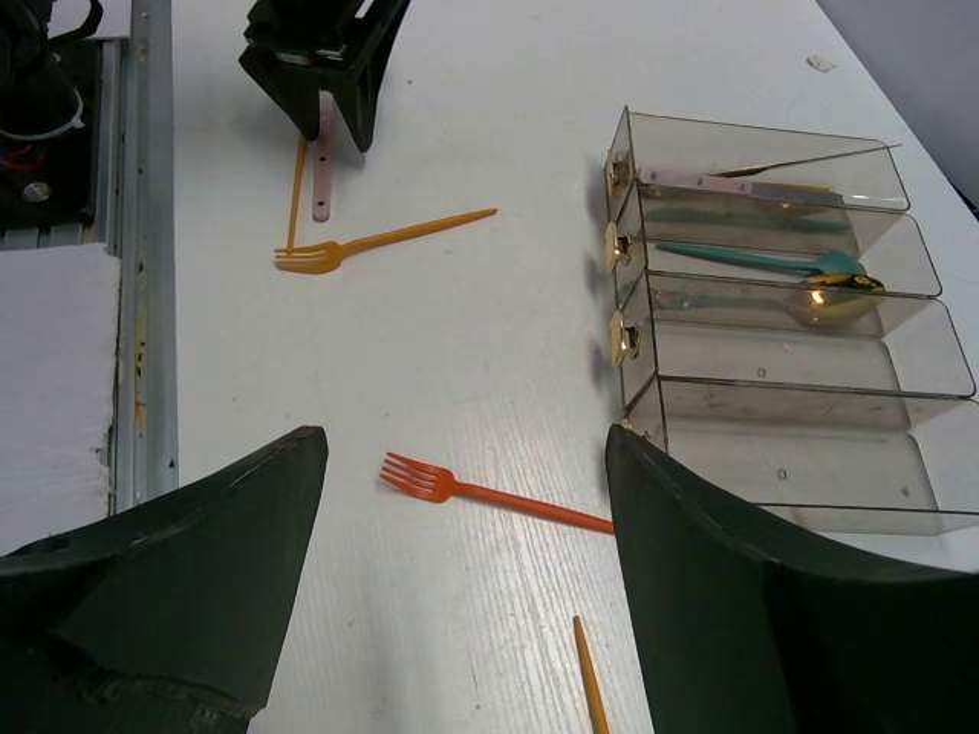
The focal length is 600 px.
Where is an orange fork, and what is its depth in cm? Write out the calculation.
Position in the image: (430, 482)
Endpoints: (383, 468), (578, 527)
Size in pixels = sqrt((578 - 383)^2 + (527 - 468)^2) = 204 px
True size: about 13.0 cm
Distance from the camera = focal length * true size / size in pixels = 600 * 13.0 / 204 = 38.2 cm
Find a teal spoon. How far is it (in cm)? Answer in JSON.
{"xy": [834, 260], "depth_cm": 49.3}
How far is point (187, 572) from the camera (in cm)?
8.3
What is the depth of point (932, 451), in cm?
42.3
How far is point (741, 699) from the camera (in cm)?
7.4
